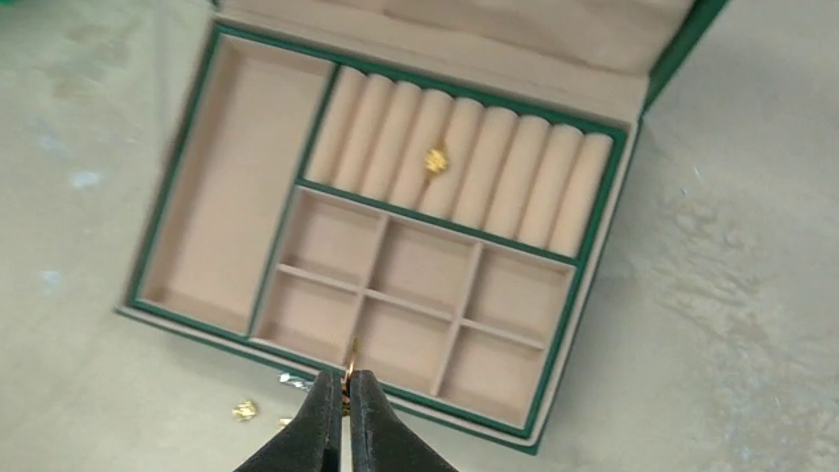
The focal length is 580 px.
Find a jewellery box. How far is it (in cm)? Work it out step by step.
Position in the image: (382, 212)
Edge pixels: (195, 77), (611, 217)
Size in the image = √((611 - 195)² + (217 - 77)²) = 439 px
Real size ≈ 22.2 cm
Depth = focal length · real size / size in the image = 580 · 22.2 / 439 = 29.3 cm
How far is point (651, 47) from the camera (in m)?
0.257
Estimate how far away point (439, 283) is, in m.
0.297
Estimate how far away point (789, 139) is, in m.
0.319
